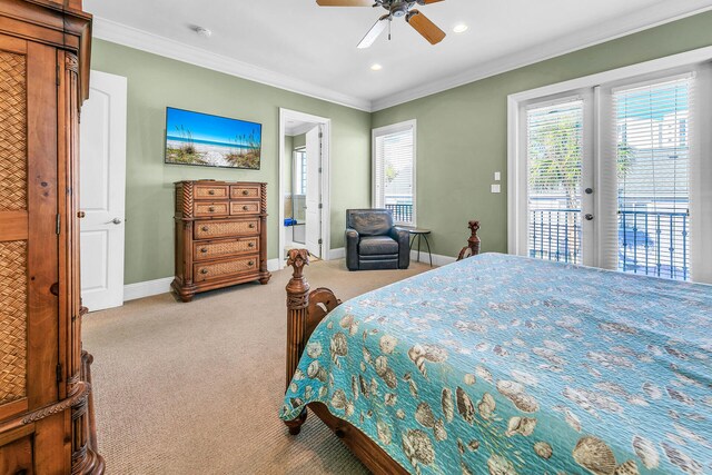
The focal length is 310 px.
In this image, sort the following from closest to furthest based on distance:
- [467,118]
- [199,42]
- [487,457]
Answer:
[487,457]
[199,42]
[467,118]

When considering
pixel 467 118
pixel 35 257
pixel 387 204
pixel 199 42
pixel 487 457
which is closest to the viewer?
pixel 487 457

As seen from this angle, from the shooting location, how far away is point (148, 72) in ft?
11.2

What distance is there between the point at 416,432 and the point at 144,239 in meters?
3.65

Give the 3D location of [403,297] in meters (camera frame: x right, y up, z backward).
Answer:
(0.21, -0.27, -1.40)

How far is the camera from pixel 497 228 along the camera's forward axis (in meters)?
4.20

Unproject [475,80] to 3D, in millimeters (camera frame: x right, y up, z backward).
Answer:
(1662, 2179, -4340)

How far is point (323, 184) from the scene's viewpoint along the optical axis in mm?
5379

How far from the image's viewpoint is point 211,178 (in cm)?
395

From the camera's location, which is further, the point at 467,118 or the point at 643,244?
the point at 467,118

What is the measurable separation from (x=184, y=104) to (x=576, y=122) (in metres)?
4.53

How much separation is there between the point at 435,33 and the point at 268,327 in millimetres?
2899

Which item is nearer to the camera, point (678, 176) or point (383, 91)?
point (678, 176)

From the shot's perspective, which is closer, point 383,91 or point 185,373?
point 185,373

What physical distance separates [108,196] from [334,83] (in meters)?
3.39

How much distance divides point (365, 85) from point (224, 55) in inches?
81.6

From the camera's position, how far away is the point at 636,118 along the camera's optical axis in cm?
314

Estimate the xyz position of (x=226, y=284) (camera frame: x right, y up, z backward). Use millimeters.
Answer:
(-1473, -531, -3549)

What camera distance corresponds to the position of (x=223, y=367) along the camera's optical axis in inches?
80.3

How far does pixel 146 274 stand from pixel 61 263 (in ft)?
9.67

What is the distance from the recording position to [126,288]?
3328 millimetres

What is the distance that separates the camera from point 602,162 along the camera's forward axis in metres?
3.33

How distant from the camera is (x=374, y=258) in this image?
4.62 metres
